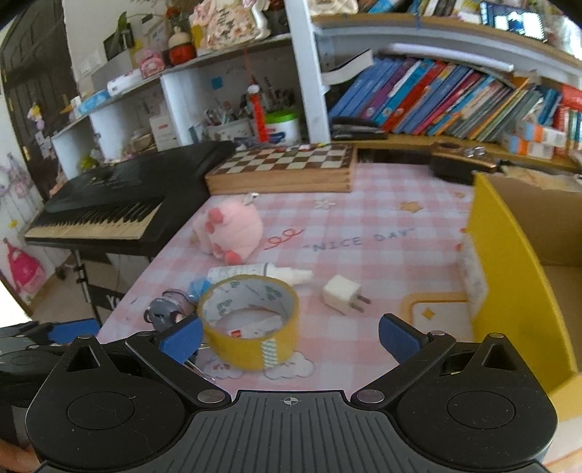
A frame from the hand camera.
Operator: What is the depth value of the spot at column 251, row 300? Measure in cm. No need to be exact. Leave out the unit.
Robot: 28
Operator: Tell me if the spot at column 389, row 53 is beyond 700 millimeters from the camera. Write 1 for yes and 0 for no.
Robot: 0
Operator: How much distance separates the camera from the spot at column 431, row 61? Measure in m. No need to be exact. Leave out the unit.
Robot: 0.44
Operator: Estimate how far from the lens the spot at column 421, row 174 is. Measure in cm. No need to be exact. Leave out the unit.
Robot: 48
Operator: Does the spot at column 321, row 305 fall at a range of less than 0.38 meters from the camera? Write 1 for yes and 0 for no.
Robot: 1
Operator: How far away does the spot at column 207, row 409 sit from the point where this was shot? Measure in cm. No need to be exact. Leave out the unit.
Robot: 5
